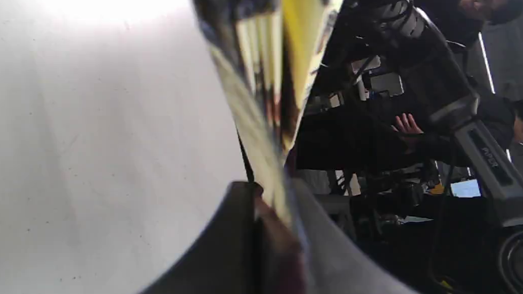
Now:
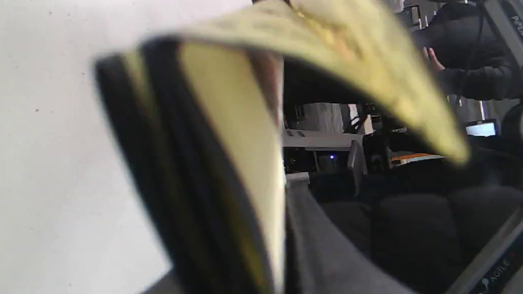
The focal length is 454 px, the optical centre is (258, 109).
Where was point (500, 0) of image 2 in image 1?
[469, 132]
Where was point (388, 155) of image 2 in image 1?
[375, 219]
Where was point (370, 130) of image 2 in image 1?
[356, 190]
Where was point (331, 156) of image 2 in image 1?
hidden
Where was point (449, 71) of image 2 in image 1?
[429, 136]
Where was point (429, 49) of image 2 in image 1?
[409, 115]
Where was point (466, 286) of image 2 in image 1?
out of view
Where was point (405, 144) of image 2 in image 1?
[390, 208]
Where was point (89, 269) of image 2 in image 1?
out of view
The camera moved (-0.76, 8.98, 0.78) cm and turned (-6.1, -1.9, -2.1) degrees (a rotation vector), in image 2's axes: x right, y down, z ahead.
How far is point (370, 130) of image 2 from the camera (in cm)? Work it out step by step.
Match in image 1: (356, 190)
Lens distortion: small
Without the rotation = (356, 190) rotated by (6.1, 1.9, 2.1) degrees = (368, 145)
Shift in y = 145 - 130 = 15 px
Pixels from centre = 145 - 109 = 36 px
Depth = (focal length * move down - pixels from centre * move ahead) / shift = (454 * 8.98 - 36 * 0.78) / 15 = (4076.92 - 28.08) / 15 = 4048.84 / 15 = 269.9 cm
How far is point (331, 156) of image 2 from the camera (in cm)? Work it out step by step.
Match in image 1: hidden, so can't triangulate
Depth by eye ~ 235.5 cm
